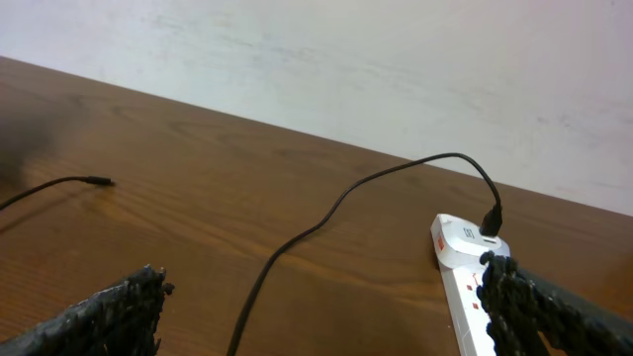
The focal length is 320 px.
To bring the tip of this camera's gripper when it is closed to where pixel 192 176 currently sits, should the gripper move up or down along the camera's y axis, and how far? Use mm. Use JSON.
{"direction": "up", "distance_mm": 34}

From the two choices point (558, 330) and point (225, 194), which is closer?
point (558, 330)

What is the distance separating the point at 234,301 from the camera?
27.9cm

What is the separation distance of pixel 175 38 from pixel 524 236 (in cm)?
65.3

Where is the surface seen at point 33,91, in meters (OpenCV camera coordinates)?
(-0.492, -0.149, 0.558)

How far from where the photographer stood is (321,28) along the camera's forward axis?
1.723 ft

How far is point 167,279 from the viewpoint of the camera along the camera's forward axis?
286 mm

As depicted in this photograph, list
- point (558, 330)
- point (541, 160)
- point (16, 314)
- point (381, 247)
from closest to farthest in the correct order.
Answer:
point (558, 330)
point (16, 314)
point (381, 247)
point (541, 160)

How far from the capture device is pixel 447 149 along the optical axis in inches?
23.11

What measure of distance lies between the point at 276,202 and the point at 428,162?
0.329 metres

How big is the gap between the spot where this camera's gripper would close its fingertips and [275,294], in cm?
21.5

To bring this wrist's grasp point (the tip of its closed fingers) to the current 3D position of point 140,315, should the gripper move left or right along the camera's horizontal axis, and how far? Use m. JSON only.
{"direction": "left", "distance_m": 0.046}

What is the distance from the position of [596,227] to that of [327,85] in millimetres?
493

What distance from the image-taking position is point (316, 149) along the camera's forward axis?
0.563 metres

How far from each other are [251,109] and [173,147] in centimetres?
18.2

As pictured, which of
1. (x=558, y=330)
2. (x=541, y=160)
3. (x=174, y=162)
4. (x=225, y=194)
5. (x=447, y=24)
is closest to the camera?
(x=558, y=330)

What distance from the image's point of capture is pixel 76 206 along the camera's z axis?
0.342 meters

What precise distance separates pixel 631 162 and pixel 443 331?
51.8cm

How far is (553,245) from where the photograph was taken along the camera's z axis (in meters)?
0.439

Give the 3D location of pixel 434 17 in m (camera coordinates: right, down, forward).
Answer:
(0.188, -0.247, 0.495)

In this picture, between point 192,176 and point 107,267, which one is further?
point 192,176

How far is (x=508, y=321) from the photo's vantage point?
3.00 inches

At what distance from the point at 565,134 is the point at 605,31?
6.31 inches

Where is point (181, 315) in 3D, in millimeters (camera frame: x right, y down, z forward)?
(-107, 113, 258)

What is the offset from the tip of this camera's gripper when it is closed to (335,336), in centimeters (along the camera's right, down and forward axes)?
(1.9, 9.9, 17.3)

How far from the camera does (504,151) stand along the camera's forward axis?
1.876 ft

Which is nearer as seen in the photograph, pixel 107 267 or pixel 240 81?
pixel 107 267
